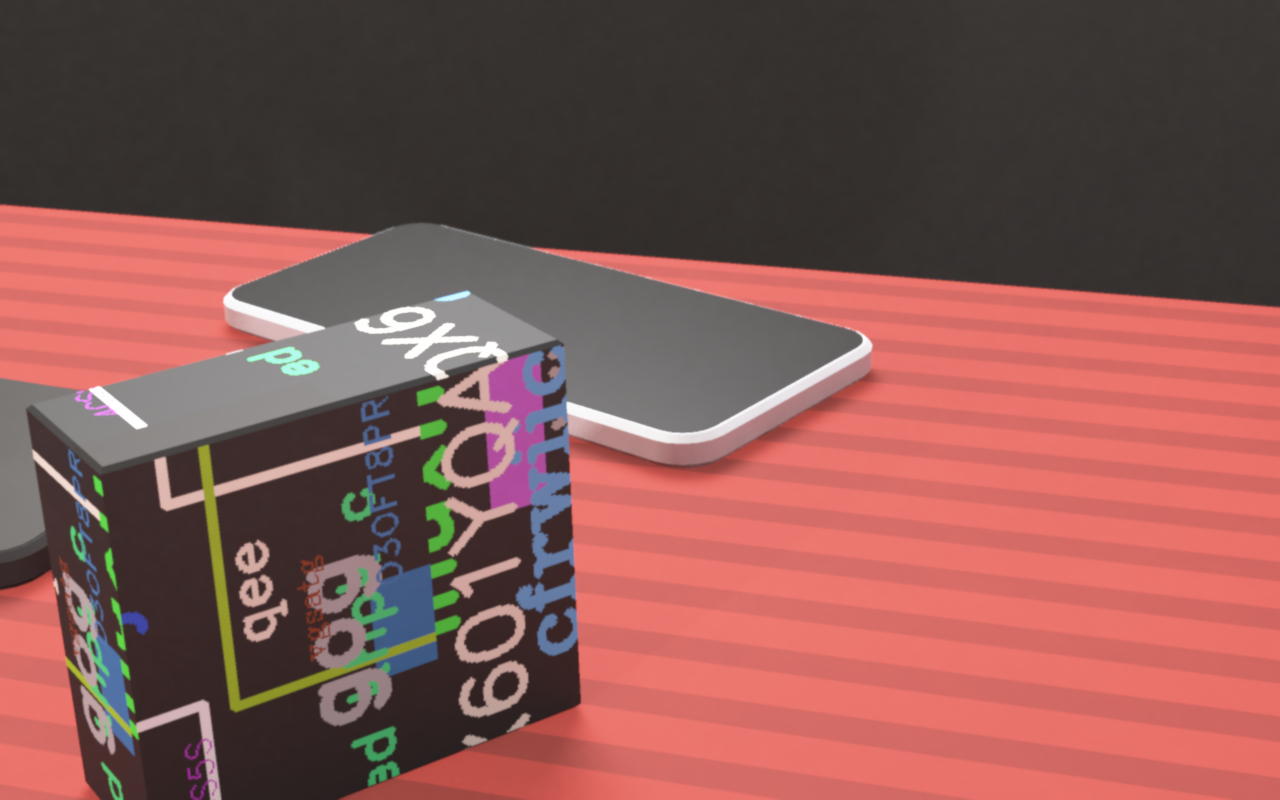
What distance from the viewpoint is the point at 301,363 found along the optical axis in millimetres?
331

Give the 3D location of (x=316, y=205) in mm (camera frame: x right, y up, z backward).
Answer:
(-153, 92, -998)

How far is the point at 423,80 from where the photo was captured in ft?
3.133

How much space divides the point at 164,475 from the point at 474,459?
52mm

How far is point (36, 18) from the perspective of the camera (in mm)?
1005

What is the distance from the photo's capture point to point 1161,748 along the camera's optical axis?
1.140 ft

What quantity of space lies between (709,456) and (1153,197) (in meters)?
0.476

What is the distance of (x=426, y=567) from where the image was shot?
0.336 metres

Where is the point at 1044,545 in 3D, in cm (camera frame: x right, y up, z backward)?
(8.0, -2.9, -41.5)

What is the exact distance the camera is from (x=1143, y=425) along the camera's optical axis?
0.465m

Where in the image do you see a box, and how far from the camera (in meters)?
(314, 556), 0.323 meters

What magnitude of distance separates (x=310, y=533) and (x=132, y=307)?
25.0 centimetres

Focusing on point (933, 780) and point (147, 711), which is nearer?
point (147, 711)

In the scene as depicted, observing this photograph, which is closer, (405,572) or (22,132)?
(405,572)

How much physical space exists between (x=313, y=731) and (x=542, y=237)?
0.647 metres

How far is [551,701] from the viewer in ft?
1.181

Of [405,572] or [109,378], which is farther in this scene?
[109,378]

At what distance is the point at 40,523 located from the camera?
0.418 meters
